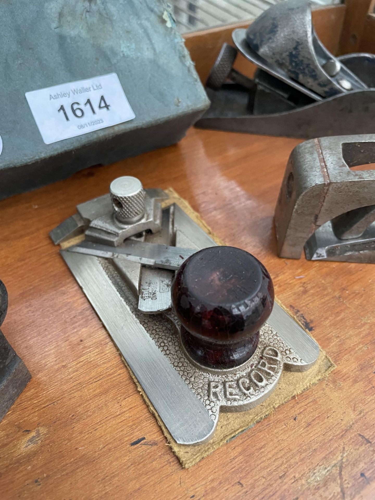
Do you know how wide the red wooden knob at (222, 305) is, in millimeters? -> roughly 28mm
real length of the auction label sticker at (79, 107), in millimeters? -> roughly 39mm
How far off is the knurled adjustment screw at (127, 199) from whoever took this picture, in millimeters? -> roughly 186mm
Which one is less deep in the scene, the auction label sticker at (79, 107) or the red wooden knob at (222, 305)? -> the red wooden knob
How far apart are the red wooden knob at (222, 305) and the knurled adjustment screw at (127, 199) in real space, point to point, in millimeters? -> roughly 68mm
